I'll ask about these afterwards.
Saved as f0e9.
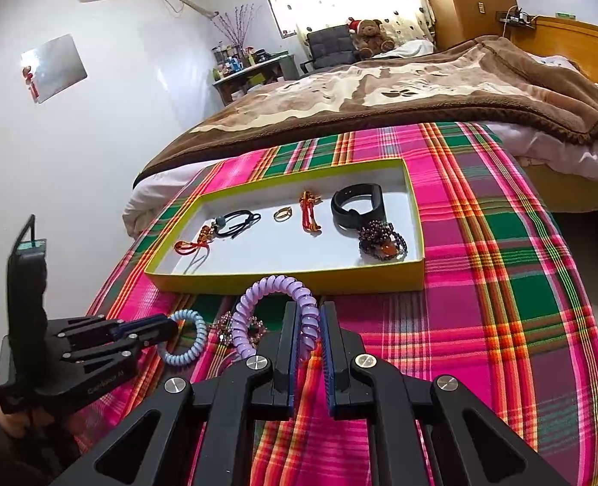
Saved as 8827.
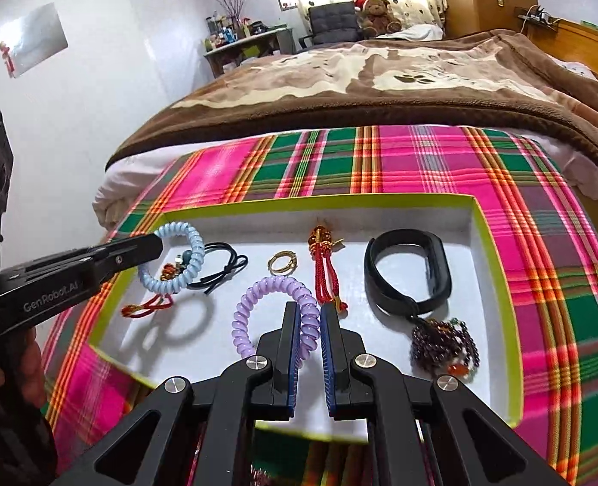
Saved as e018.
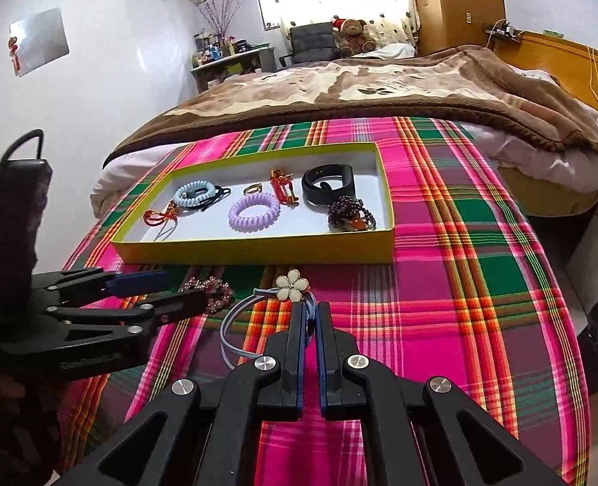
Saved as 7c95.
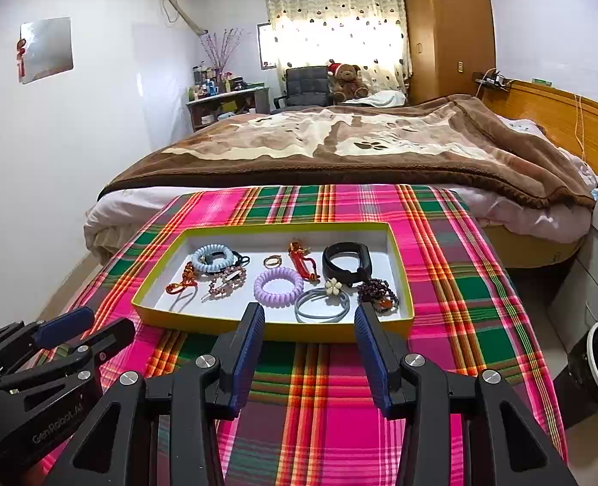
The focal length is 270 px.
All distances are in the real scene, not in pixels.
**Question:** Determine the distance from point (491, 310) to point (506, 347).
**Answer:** 4.8 centimetres

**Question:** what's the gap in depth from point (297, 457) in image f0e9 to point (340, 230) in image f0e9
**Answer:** 13.4 centimetres

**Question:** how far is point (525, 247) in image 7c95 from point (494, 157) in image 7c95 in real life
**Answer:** 42.4 centimetres

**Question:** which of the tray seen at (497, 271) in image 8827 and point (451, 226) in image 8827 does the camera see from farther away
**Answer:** Point (451, 226) in image 8827

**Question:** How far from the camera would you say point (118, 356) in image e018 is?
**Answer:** 9.3 centimetres

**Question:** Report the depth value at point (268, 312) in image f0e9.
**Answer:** 21.4 centimetres

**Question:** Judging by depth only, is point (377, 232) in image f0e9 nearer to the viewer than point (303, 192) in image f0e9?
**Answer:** Yes

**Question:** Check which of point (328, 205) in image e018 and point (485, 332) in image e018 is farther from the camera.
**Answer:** Point (328, 205) in image e018

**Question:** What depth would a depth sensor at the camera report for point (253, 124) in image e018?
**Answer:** 59.5 centimetres

